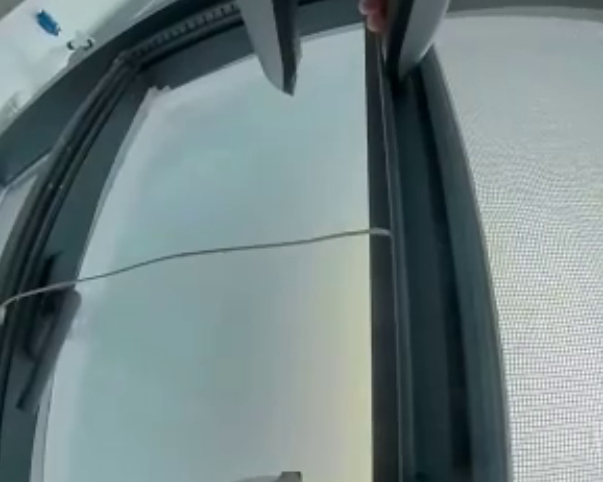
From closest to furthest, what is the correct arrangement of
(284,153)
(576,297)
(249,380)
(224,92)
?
(576,297), (249,380), (284,153), (224,92)

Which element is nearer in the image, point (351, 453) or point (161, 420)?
point (351, 453)

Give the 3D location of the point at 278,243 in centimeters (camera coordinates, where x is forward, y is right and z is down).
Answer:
(26.1, -1.9, 0.1)

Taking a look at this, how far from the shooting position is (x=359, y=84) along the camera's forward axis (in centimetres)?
33.6

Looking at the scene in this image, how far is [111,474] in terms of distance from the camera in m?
0.21

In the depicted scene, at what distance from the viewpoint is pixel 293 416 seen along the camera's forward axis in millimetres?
182

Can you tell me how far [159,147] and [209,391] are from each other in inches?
13.84

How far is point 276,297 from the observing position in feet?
0.77

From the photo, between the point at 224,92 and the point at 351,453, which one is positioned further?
the point at 224,92

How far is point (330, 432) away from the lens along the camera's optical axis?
0.17m

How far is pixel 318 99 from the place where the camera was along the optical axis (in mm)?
348

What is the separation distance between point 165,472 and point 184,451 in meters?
0.03

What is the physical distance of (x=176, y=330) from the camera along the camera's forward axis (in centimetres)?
25.6

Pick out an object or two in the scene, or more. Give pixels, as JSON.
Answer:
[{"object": "bottom bar", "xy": [382, 268]}]

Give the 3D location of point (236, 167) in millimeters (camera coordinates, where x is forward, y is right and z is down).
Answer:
(337, -67, -76)

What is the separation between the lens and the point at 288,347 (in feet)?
0.68

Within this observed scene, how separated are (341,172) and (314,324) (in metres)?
0.14

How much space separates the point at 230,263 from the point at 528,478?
0.865 ft
